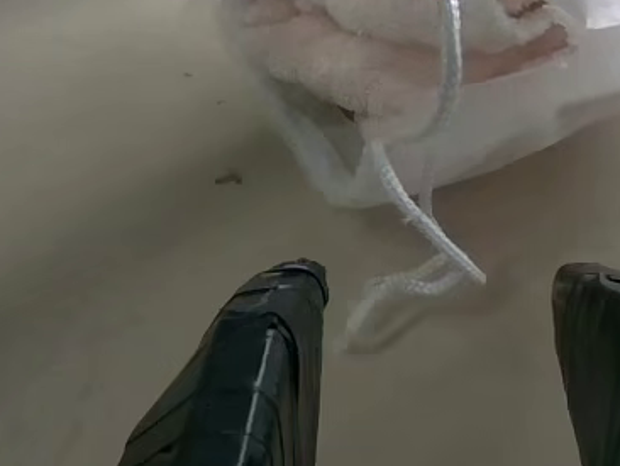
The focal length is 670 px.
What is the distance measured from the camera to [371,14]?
164 mm

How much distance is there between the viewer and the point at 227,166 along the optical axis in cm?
20.6

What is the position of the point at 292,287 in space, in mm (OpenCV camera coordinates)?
(-2, 7, 86)

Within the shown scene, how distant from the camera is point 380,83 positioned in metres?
0.17

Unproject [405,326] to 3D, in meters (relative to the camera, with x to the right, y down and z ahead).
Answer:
(0.022, 0.021, 0.150)

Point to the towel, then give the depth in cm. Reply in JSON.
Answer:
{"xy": [378, 0], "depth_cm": 16.1}

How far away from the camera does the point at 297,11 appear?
19.3cm

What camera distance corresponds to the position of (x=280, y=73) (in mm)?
198

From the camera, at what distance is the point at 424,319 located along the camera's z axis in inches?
5.93

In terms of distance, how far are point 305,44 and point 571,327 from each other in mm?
124

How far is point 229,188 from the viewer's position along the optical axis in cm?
20.0

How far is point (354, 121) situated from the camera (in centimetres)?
20.1
